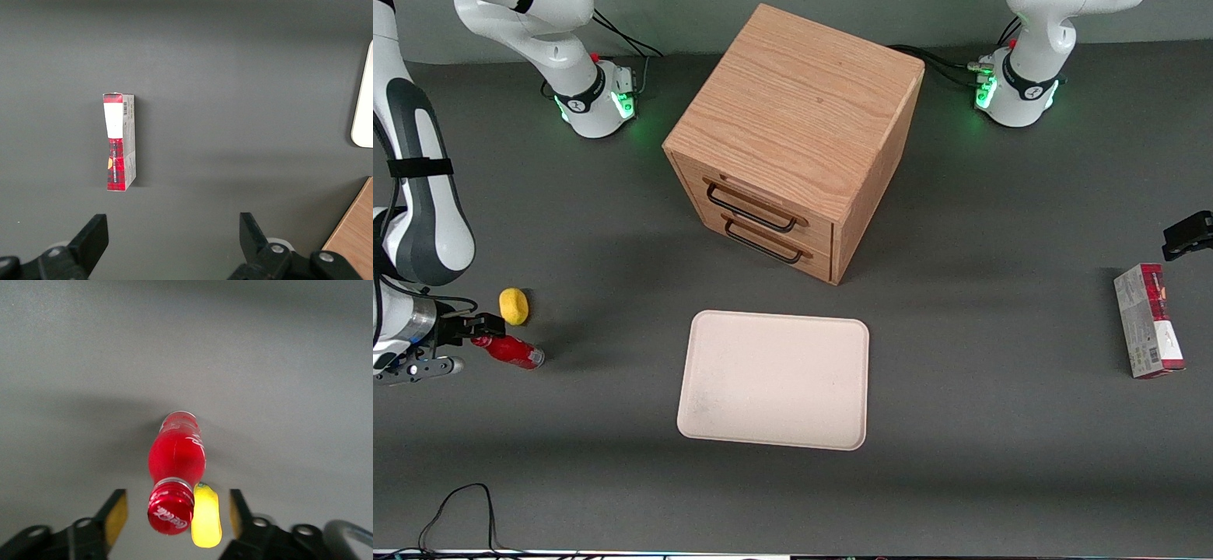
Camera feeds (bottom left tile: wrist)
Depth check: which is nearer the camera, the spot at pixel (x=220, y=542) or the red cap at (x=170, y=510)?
The red cap at (x=170, y=510).
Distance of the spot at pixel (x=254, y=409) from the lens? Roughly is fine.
Roughly 286 millimeters.
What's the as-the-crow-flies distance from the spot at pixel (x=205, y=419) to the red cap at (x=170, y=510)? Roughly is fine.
Roughly 177 millimeters.
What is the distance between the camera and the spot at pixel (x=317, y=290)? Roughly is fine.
Roughly 255 millimeters.
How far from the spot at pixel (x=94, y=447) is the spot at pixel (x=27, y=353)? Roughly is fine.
Roughly 137 millimeters.
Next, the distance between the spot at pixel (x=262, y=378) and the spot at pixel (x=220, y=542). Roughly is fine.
Roughly 244 millimeters.
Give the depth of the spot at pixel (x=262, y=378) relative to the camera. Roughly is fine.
Roughly 277 millimeters.
